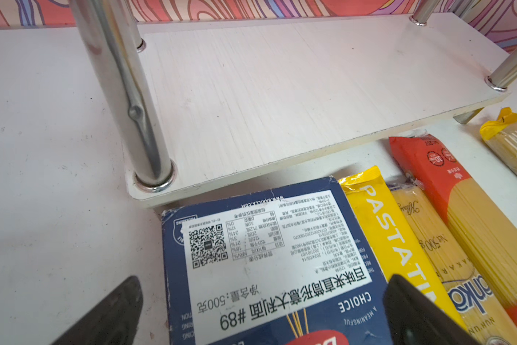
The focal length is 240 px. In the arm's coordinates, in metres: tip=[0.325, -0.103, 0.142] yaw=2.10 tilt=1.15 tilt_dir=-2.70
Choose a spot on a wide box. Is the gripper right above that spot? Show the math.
Wide box: at (269, 279)
Where the gripper would land: (244, 314)
Error right in the picture ≈ 0.015 m
Error up in the picture ≈ 0.017 m
Picture right, in the arm's axes = (cos(yaw), sin(yaw)) = (cos(2.10), sin(2.10)) = (-0.505, 0.863)
Picture up, in the arm's axes = (-sin(yaw), cos(yaw)) = (-0.863, -0.505)
Move = error right × picture right + error up × picture up = 0.015 × (-0.505, 0.863) + 0.017 × (-0.863, -0.505) = (-0.022, 0.004) m
New position = tip + move = (0.325, -0.103) + (-0.022, 0.004) = (0.303, -0.099) m
Distance to move = √((-0.022)² + 0.004²) = 0.022 m
Lined up (within 0.02 m)? 0.022 ≥ 0.02, so no
